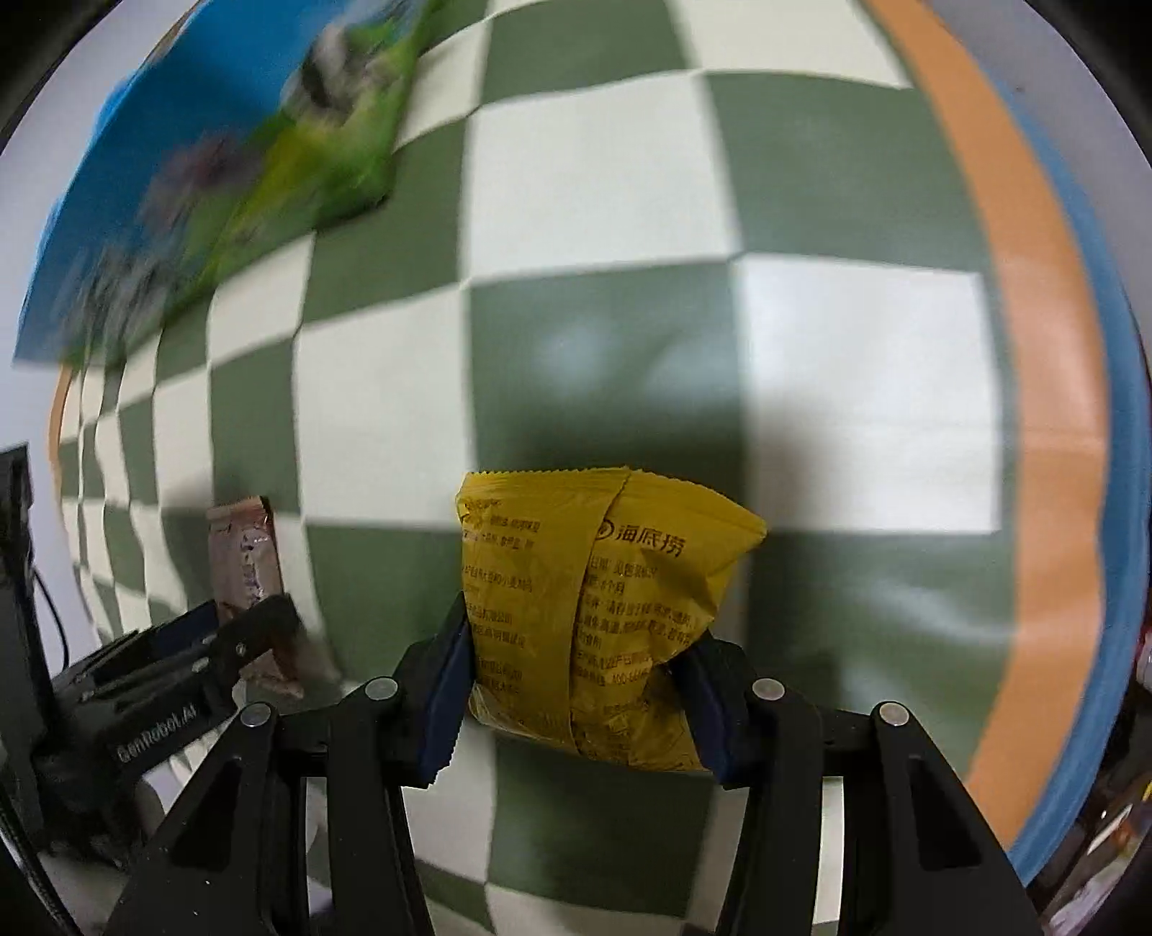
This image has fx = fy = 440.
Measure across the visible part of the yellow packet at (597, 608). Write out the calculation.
Actual span ~ 5.4 cm
Opposite edges: (461, 573), (701, 636)
Span in the image = sqrt((701 - 461)**2 + (636 - 573)**2) = 248 px
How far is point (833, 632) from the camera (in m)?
0.097
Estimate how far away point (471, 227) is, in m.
0.115
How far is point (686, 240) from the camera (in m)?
0.099
